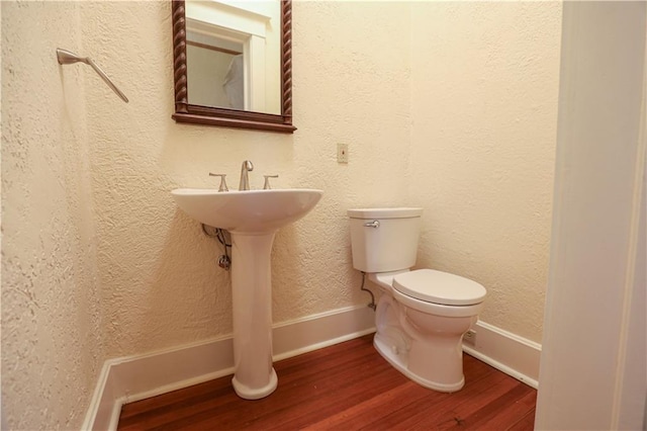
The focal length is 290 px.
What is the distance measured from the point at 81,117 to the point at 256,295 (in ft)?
2.66

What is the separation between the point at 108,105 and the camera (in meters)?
1.00

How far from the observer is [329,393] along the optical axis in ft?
3.68

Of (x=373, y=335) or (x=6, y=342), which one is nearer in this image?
(x=6, y=342)

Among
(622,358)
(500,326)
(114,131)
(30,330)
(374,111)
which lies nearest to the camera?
(622,358)

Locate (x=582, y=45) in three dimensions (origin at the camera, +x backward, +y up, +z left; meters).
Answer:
(-0.39, 0.23, -0.35)

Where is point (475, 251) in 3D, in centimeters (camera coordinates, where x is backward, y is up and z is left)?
(-137, -17, -73)

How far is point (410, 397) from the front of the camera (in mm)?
1101

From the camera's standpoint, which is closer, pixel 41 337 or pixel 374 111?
pixel 41 337

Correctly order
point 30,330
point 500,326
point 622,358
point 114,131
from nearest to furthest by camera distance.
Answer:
point 622,358
point 30,330
point 114,131
point 500,326

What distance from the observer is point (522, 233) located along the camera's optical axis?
119 cm

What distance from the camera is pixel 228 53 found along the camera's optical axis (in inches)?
46.8

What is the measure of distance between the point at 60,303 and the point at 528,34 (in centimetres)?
174

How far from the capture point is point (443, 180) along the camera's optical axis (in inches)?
59.3

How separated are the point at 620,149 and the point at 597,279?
175 millimetres

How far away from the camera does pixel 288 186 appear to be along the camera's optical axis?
4.37 feet

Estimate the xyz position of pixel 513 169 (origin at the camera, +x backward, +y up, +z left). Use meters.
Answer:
(-1.22, 0.19, -0.80)

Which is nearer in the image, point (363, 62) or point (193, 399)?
point (193, 399)

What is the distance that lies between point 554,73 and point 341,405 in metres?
1.47

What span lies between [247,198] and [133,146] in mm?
570

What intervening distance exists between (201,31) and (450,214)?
1386 mm

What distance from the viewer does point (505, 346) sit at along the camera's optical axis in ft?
4.08

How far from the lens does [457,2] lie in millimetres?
1402
